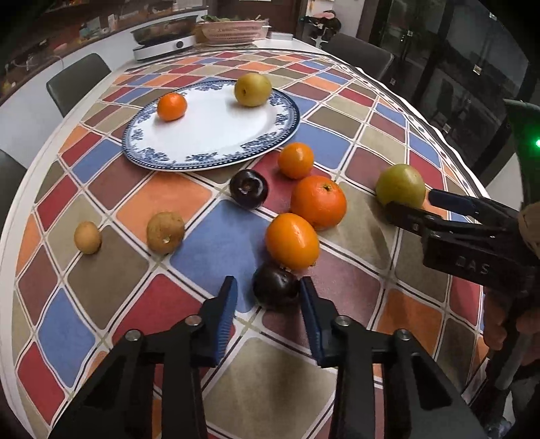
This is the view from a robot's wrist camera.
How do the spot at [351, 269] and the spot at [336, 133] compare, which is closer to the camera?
That's the spot at [351, 269].
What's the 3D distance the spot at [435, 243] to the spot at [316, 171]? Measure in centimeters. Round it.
Best guess: 13 cm.
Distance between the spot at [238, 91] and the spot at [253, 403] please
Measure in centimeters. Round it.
Best guess: 30 cm.
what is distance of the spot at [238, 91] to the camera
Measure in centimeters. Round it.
I'd estimate 22 cm.
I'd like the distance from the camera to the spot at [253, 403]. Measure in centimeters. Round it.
I'd estimate 9 cm.
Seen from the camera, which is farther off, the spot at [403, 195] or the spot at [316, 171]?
The spot at [316, 171] sits farther back.
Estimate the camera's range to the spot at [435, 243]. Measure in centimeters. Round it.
Approximately 9 cm.
